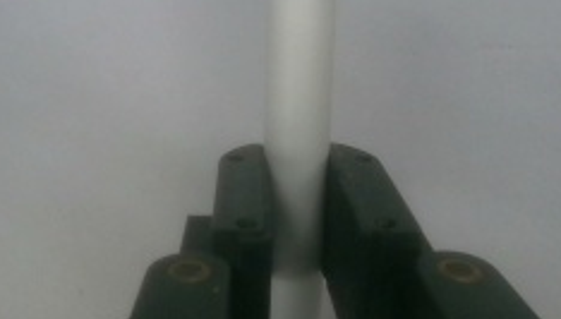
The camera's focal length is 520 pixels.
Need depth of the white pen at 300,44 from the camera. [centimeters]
7.8 cm.
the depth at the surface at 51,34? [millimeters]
151 mm.
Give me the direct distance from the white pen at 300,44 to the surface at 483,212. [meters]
0.081 m.
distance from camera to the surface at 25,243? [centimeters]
15.3 cm.
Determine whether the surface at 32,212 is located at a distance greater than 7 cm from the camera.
Yes.
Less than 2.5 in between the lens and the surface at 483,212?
No.
